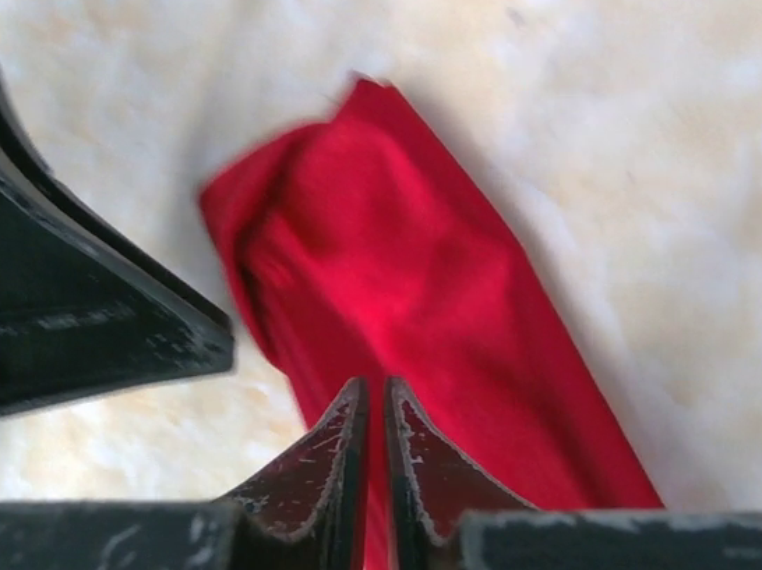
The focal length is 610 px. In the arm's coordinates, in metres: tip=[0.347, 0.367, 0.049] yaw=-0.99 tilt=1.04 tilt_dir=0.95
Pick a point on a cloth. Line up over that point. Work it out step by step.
Cloth: at (385, 285)
Spot straight below the gripper: (439, 383)
Error right in the picture ≈ -0.014 m
Error up in the picture ≈ 0.030 m
Picture right, in the arm's axes = (cos(yaw), sin(yaw)) = (cos(-0.99), sin(-0.99)) = (0.549, -0.836)
Picture up, in the arm's axes = (-sin(yaw), cos(yaw)) = (0.836, 0.549)
Move = error right · picture right + error up · picture up = -0.014 · (0.549, -0.836) + 0.030 · (0.836, 0.549) = (0.017, 0.028) m
Goal = tip + move = (0.347, 0.367) + (0.017, 0.028) = (0.364, 0.395) m
Length of the move = √(0.017² + 0.028²) = 0.033 m
Already lined up (within 0.02 m)? 0.033 ≥ 0.02, so no
